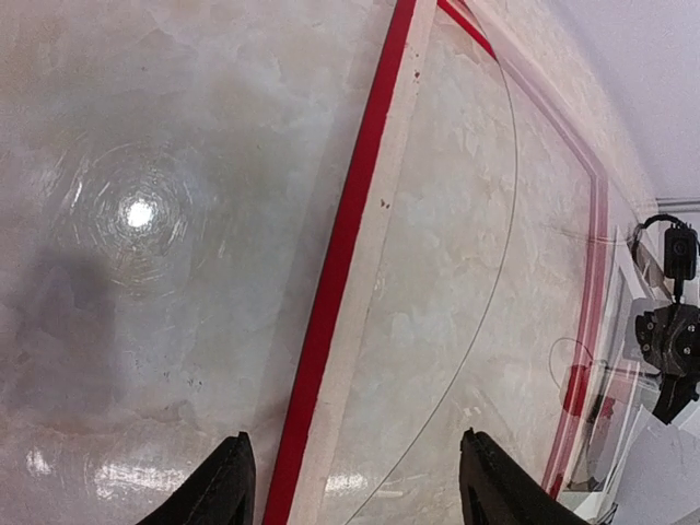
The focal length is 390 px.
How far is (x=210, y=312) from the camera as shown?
0.14 m

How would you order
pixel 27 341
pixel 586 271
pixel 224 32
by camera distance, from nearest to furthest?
1. pixel 27 341
2. pixel 224 32
3. pixel 586 271

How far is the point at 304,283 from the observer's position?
0.17 metres

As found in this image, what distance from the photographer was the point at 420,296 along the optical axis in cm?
20.8

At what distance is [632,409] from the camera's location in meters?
0.57

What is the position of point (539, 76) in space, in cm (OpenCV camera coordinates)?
(16.8, -16.7, 28.8)

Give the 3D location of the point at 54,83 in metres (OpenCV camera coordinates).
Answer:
(-0.109, -0.066, 0.101)

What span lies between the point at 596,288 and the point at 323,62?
373 millimetres

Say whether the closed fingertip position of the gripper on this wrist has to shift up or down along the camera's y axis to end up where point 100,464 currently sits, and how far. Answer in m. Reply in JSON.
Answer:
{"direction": "down", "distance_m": 0.026}

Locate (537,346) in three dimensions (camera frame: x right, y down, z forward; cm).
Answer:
(15.7, 7.0, 29.5)

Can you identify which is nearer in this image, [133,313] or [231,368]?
[133,313]

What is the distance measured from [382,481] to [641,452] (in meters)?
0.85

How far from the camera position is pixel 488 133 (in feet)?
0.82

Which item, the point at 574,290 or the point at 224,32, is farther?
the point at 574,290

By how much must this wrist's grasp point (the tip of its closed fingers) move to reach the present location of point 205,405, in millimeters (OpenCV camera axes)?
(-59, 5, 44)

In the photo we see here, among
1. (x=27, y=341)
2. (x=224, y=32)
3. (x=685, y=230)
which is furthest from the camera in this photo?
(x=685, y=230)

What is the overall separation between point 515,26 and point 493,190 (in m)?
0.18

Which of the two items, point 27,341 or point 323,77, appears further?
point 323,77

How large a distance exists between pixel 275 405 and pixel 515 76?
300mm

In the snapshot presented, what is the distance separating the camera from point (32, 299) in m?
0.10

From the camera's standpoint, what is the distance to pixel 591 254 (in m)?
0.36

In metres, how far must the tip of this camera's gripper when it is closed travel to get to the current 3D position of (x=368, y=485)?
0.12

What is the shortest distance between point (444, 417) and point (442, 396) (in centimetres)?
1.6

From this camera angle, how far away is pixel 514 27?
29.0 cm

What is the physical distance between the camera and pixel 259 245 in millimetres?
153

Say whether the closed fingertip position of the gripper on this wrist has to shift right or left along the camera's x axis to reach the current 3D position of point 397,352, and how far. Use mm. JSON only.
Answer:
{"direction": "right", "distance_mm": 23}

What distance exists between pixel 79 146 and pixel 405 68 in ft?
0.50
